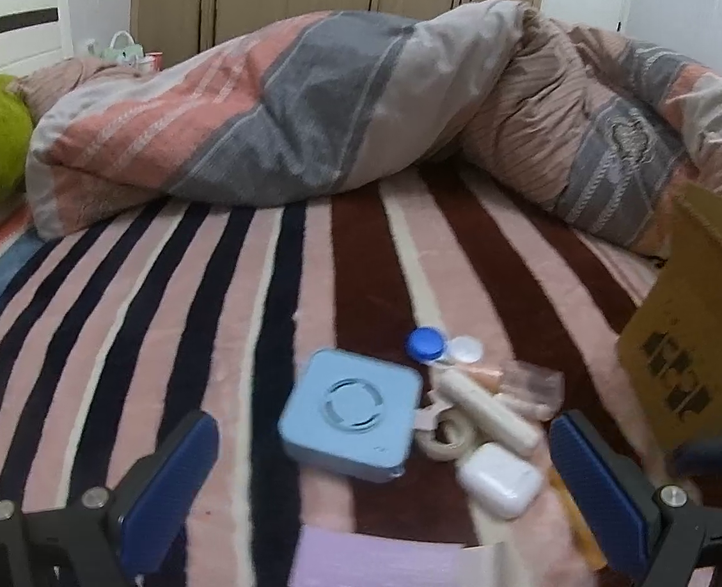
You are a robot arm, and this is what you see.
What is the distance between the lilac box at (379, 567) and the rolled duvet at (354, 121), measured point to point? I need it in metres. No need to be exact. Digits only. 0.49
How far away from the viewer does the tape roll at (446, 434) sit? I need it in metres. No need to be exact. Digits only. 0.26
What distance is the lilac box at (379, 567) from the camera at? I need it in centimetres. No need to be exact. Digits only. 17
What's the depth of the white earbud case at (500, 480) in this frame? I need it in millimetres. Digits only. 218
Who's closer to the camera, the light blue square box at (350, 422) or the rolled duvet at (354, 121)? light blue square box
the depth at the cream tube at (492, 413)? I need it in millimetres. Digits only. 246
